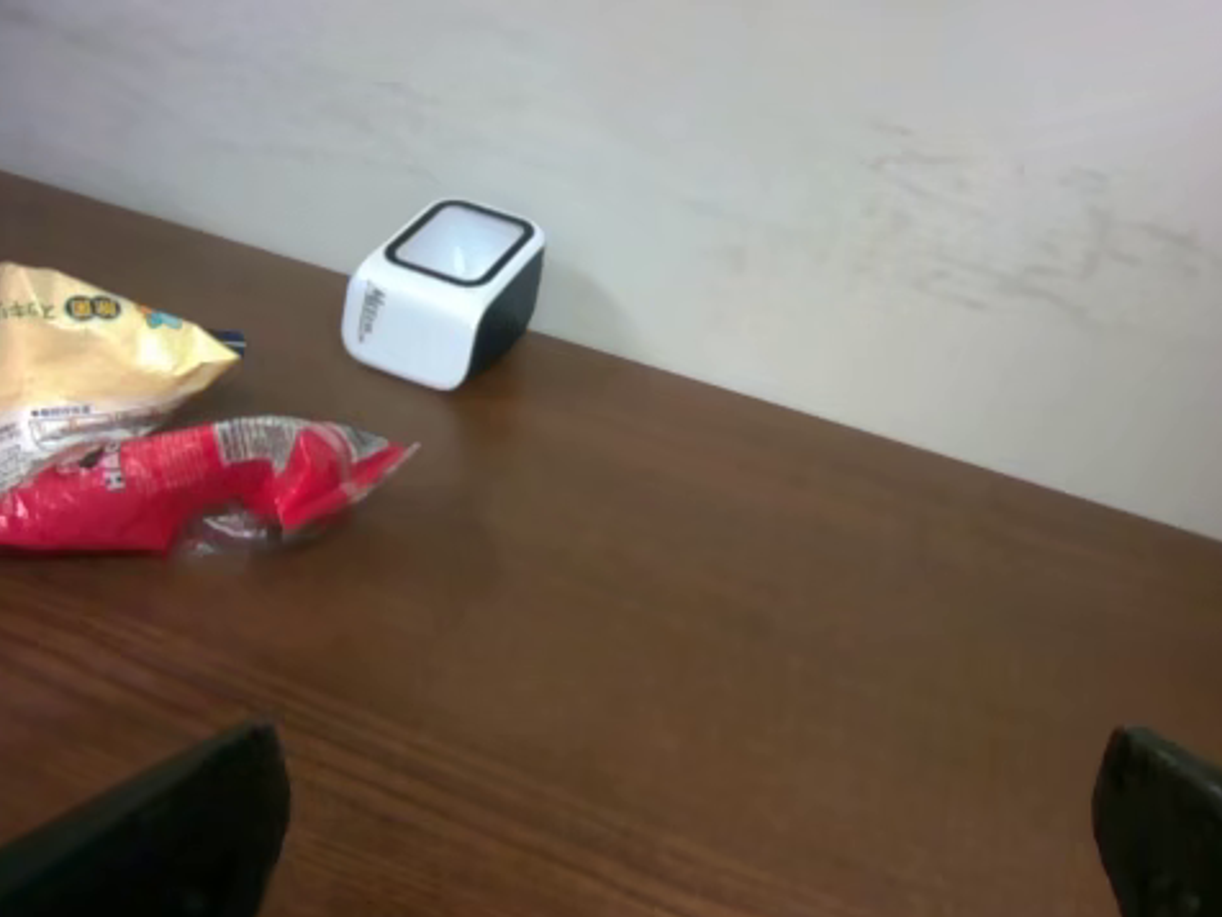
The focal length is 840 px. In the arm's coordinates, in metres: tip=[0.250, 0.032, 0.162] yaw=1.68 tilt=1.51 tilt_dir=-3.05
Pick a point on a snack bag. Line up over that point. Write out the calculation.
Snack bag: at (32, 368)
Going straight down, the gripper lands: below the image
Offset right in the image ≈ -0.266 m
Offset up in the image ≈ 0.266 m
Image right, in the arm's axes = (cos(yaw), sin(yaw)) = (cos(1.68), sin(1.68)) = (-0.109, 0.994)
Image up, in the arm's axes = (-sin(yaw), cos(yaw)) = (-0.994, -0.109)
Move = offset right * image right + offset up * image up = -0.266 * (-0.109, 0.994) + 0.266 * (-0.994, -0.109) = (-0.235, -0.293) m
Target = tip + move = (0.250, 0.032) + (-0.235, -0.293) = (0.015, -0.261) m
Distance to move = sqrt((-0.235)^2 + (-0.293)^2) = 0.376 m
Lined up to begin with (within 0.02 m)? 0.376 >= 0.02, so no
